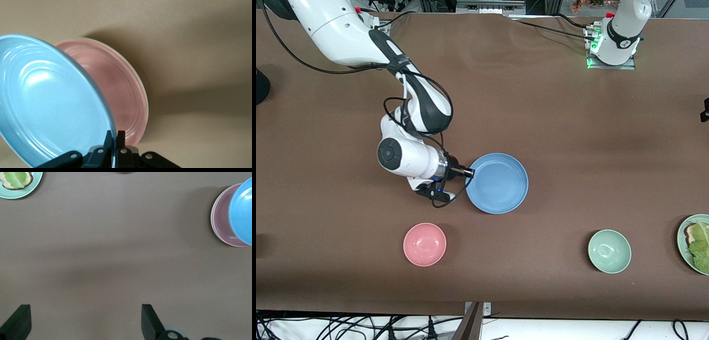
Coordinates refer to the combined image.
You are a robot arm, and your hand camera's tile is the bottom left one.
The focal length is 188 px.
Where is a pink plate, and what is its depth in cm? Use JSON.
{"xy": [220, 216], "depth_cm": 58.9}
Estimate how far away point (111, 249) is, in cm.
61.0
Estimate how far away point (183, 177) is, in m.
0.579
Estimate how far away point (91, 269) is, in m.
0.619
